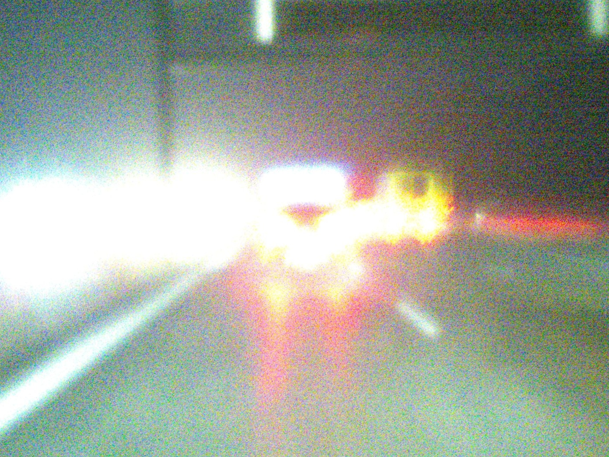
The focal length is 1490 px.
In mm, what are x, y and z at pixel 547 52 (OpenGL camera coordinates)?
(8883, 6370, -54384)

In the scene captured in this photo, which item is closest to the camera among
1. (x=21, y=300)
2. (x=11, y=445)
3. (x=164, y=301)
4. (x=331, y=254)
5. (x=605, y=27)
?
(x=11, y=445)

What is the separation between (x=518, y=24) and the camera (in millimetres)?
54321

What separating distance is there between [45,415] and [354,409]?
2.28 meters

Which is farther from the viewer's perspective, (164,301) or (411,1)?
(411,1)

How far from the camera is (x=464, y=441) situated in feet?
32.1

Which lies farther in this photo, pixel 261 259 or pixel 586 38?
pixel 586 38

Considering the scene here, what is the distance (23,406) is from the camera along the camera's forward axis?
11.3 meters

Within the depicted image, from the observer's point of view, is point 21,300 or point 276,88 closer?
point 21,300

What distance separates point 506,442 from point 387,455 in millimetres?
1062

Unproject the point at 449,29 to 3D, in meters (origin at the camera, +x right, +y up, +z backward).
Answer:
(5.28, 7.19, -54.26)

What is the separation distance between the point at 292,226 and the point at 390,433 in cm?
2031

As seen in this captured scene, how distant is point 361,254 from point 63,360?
55.1 ft

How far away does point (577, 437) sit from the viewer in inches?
395

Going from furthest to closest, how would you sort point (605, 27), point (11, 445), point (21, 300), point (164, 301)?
point (605, 27)
point (164, 301)
point (21, 300)
point (11, 445)

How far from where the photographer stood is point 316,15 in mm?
54245

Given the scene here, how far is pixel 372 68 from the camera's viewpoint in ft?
179

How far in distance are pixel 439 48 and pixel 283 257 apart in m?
25.8

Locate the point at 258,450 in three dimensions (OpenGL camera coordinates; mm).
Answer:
(-277, -1330, -8967)

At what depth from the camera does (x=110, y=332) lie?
17548 mm

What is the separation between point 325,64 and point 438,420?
145ft

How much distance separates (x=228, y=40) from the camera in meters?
54.4

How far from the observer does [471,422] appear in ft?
34.1
